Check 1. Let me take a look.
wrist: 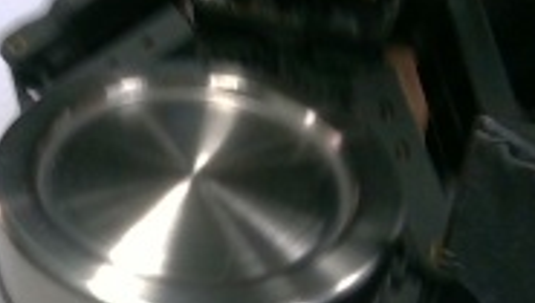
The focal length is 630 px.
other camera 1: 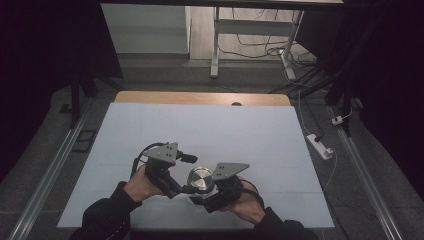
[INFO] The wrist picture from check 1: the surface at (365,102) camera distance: 16.1 cm
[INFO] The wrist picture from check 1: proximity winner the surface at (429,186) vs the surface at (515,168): The surface at (515,168)
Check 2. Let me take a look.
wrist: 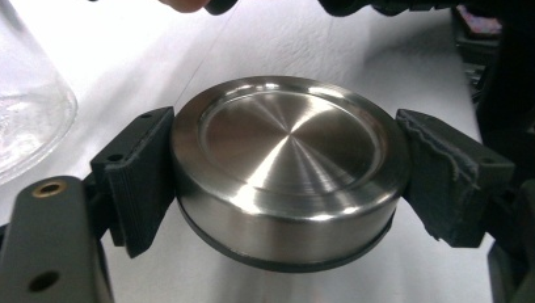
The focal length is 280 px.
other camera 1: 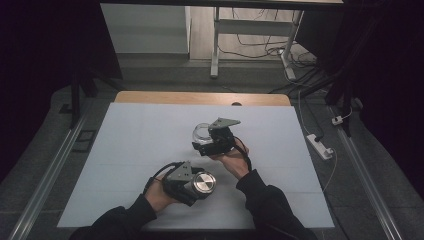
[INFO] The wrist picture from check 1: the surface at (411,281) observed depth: 14.7 cm
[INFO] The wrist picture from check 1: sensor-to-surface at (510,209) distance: 8.0 cm
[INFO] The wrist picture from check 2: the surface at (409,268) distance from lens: 13.4 cm
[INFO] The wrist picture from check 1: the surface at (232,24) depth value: 16.1 cm
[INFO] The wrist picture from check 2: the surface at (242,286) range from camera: 12.8 cm
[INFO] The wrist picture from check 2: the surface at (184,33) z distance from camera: 24.6 cm
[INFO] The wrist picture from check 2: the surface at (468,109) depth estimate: 19.6 cm
